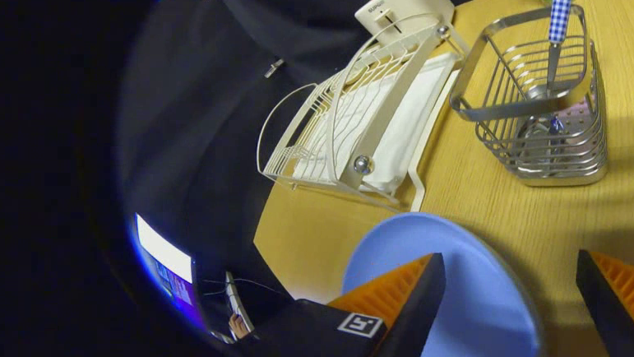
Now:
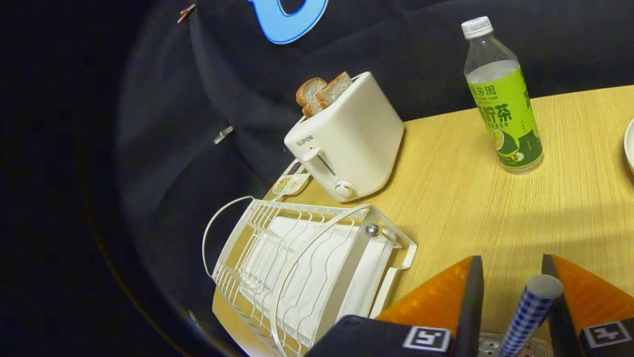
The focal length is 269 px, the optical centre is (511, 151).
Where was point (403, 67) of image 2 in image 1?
out of view
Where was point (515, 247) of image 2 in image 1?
hidden
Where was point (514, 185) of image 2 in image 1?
hidden
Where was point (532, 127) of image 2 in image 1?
out of view
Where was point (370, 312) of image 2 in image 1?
[431, 113]
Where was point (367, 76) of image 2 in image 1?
out of view
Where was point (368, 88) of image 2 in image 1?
out of view
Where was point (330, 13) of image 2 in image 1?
out of view
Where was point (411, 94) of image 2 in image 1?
out of view
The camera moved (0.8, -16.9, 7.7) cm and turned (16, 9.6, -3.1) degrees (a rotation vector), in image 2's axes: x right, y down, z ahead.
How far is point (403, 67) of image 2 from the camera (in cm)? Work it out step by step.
Same point in image 1: out of view, so can't triangulate
Estimated depth ≈ 53.4 cm
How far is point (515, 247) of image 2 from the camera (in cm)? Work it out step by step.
Same point in image 1: hidden, so can't triangulate
Estimated depth ≈ 25.2 cm
